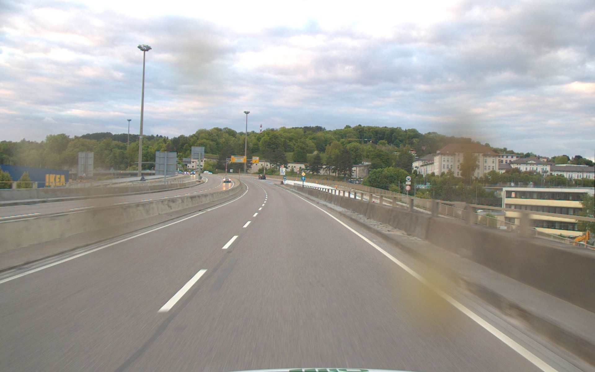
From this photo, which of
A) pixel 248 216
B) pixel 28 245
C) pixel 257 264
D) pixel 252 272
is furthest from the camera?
pixel 248 216

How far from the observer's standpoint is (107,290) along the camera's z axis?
7.08m

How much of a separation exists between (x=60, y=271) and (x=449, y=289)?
21.6 ft

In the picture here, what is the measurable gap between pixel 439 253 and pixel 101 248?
7.55 metres

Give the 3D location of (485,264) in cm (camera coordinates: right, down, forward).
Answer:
(315, 134, 861)

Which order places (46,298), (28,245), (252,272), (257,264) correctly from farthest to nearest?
(28,245) → (257,264) → (252,272) → (46,298)

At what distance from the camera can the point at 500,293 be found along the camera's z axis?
6499 millimetres

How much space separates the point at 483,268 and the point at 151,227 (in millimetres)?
12368

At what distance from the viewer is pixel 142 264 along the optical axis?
30.9 ft

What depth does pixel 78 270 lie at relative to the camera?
8919mm

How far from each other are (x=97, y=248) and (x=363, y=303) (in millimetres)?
7362

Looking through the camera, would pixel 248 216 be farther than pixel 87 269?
Yes

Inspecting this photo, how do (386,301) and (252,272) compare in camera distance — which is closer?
(386,301)

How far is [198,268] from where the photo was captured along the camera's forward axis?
903 centimetres

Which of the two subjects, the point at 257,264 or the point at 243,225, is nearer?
the point at 257,264

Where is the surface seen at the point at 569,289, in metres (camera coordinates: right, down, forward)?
(3.25, 1.23, 6.08)

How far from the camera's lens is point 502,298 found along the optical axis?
6427 mm

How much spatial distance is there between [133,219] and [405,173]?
152 ft

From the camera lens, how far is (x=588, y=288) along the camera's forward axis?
227 inches

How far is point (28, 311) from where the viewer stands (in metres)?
5.92

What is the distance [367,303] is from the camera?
653cm

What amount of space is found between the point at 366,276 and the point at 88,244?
7.18 metres

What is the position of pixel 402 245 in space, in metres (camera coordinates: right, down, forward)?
(2.42, 1.45, 12.10)
